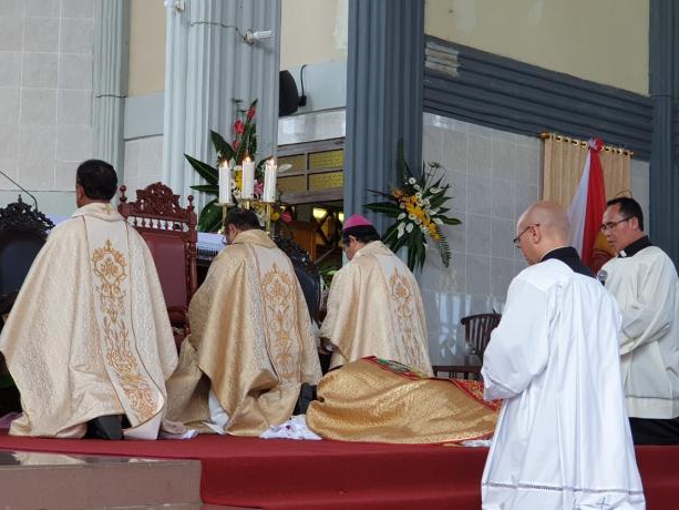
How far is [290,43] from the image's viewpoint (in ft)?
41.6

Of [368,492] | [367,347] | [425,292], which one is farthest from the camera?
[425,292]

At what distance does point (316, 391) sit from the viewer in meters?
6.91

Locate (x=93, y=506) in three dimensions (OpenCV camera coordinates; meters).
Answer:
(-0.78, 0.79, 3.94)

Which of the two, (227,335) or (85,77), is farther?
(85,77)

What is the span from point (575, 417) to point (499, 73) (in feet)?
25.5

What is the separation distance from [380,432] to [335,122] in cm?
640

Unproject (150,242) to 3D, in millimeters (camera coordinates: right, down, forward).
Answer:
(-1084, -73, 7121)

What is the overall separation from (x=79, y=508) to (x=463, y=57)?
8.40 meters

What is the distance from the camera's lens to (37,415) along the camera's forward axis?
212 inches

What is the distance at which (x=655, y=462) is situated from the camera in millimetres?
6278

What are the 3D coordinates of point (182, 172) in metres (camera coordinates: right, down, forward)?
(-1.20, -0.63, 9.50)

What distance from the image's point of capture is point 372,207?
1052 cm

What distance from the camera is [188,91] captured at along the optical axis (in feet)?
31.7

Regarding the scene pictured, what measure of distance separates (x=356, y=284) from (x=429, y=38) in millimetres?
4069

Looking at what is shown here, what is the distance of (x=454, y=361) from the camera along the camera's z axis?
438 inches

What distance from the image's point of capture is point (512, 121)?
12.0m

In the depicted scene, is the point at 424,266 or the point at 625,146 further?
the point at 625,146

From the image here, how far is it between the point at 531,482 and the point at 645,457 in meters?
1.86

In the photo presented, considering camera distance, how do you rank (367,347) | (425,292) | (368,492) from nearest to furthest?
(368,492), (367,347), (425,292)

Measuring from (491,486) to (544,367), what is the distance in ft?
1.64

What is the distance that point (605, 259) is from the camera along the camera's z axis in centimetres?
1165

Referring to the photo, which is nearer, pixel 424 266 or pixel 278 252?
pixel 278 252
